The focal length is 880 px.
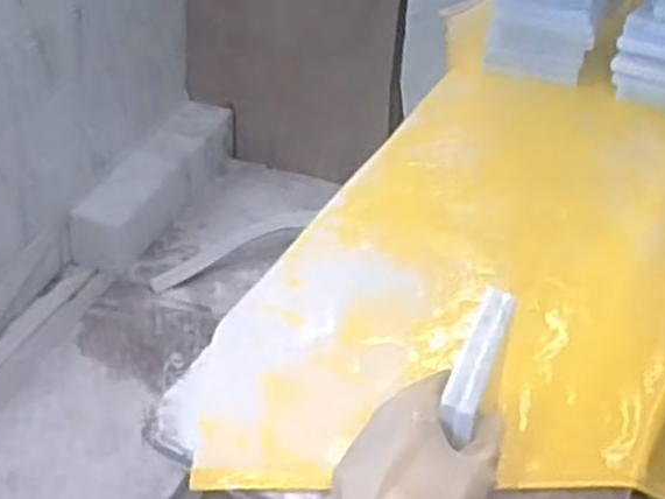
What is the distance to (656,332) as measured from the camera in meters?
0.667

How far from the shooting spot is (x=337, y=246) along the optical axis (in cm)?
74.0

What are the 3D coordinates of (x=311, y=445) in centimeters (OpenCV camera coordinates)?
(-1.4, 13.1, 59.1)

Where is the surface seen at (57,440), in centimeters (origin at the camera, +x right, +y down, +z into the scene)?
(-39.8, 27.6, 126.7)

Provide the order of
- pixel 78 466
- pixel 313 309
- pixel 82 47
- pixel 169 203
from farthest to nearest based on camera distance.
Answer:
pixel 169 203 > pixel 82 47 > pixel 78 466 > pixel 313 309

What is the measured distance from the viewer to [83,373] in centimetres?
137.8

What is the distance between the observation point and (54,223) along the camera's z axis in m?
1.489

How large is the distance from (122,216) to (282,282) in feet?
2.995

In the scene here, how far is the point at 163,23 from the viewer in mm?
1649

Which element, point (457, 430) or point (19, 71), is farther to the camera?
point (19, 71)

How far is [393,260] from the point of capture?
732 mm

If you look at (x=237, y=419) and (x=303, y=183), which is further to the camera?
(x=303, y=183)

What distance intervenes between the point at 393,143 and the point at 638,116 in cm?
24.7

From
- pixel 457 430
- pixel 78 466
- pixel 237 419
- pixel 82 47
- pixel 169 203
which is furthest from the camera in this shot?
pixel 169 203

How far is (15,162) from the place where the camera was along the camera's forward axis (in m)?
1.372

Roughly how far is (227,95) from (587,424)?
4.204 ft

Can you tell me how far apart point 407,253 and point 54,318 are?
878 millimetres

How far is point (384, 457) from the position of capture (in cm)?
48.8

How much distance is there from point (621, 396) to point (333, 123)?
1139mm

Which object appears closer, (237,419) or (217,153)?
(237,419)

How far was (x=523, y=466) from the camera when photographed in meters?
0.577

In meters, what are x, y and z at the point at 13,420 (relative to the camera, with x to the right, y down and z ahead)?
(-0.478, 0.256, 1.307)

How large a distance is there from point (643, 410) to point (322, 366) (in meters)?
0.224
